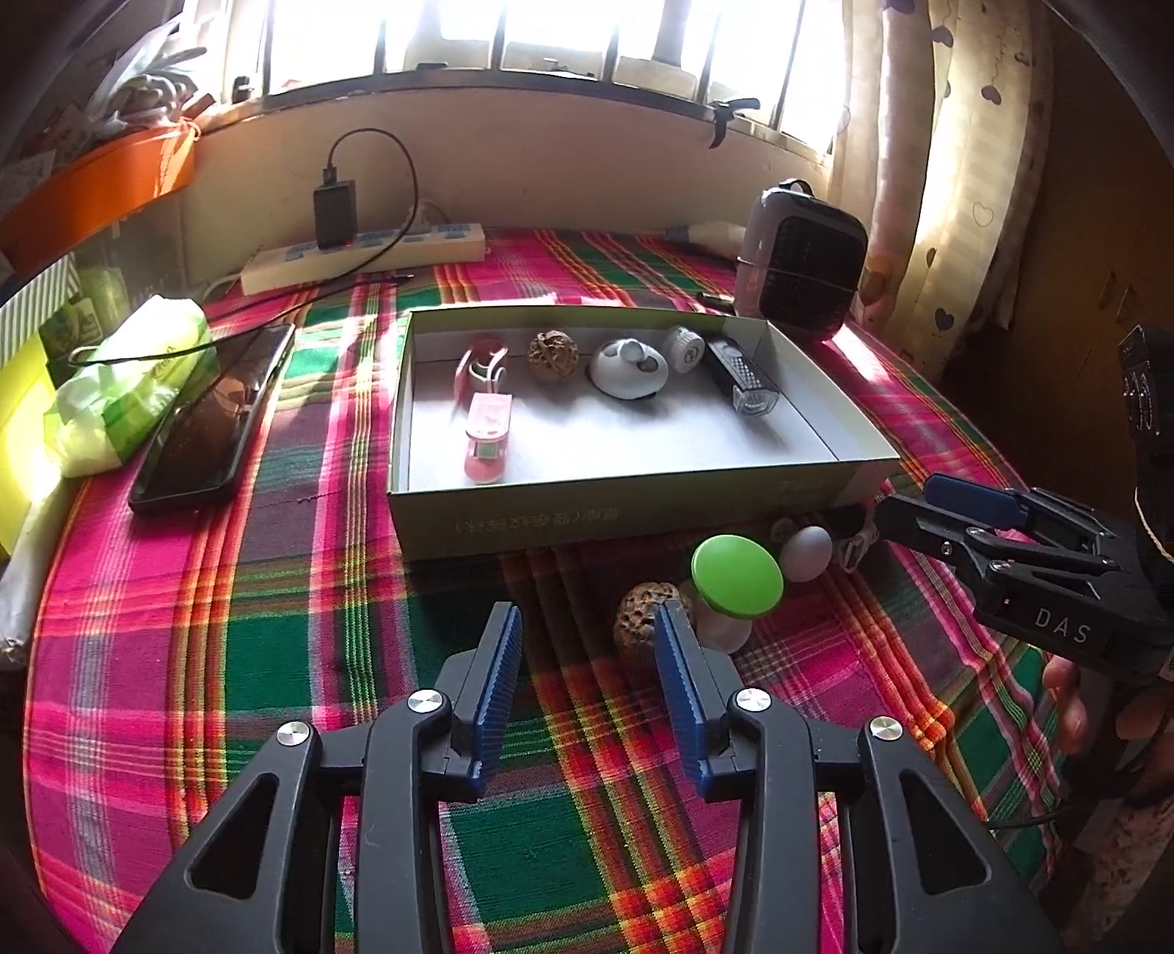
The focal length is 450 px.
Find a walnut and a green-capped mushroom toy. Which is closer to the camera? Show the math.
Walnut: at (552, 354), depth ≈ 22.9 cm
Green-capped mushroom toy: at (736, 574), depth ≈ 14.0 cm
Compare the depths: 14.0 < 22.9
Closer: green-capped mushroom toy
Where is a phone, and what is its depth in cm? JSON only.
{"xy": [213, 418], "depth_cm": 18.5}
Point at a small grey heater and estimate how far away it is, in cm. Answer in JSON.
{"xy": [800, 264], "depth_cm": 30.7}
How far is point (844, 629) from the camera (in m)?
0.164
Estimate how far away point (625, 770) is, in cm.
12.0
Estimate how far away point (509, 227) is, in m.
0.486
